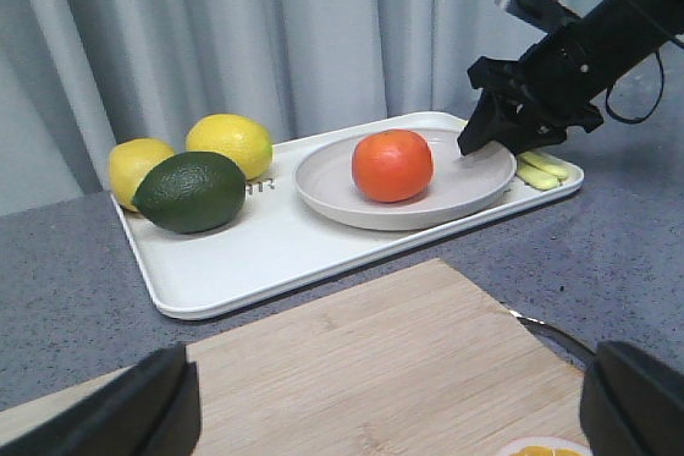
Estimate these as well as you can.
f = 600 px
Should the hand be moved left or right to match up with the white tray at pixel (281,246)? left
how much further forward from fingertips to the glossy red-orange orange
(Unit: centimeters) 37.7
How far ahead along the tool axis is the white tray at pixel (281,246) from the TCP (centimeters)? 34.4
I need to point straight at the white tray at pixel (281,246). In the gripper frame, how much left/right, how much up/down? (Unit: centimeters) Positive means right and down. -7.9, 9.4
